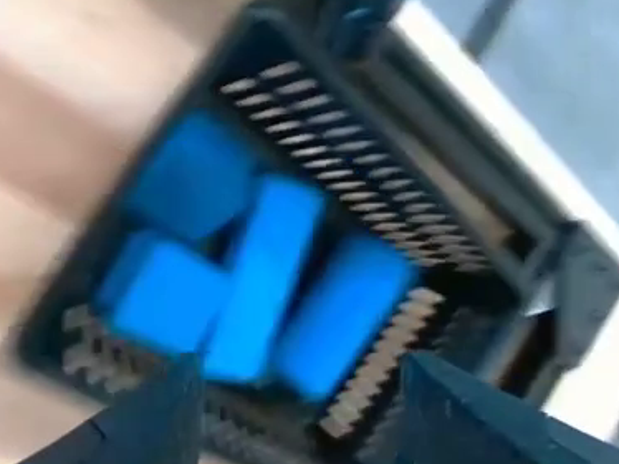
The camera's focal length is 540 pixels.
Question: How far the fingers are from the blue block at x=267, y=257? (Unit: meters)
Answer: ~0.083 metres

